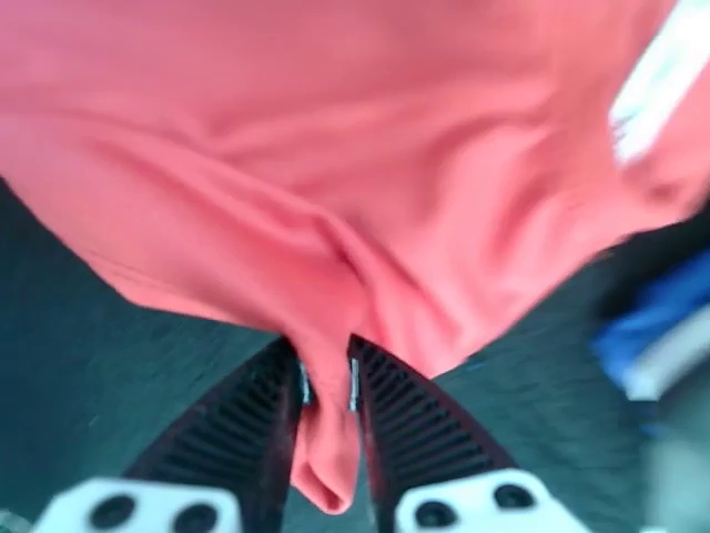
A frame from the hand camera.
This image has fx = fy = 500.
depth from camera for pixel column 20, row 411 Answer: Approximately 18.3 centimetres.
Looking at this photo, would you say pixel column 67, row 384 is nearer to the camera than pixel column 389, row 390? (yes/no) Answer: no
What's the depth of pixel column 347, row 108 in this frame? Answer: About 13.9 centimetres from the camera.
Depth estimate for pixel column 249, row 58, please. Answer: The camera is 13.3 centimetres from pixel column 249, row 58.
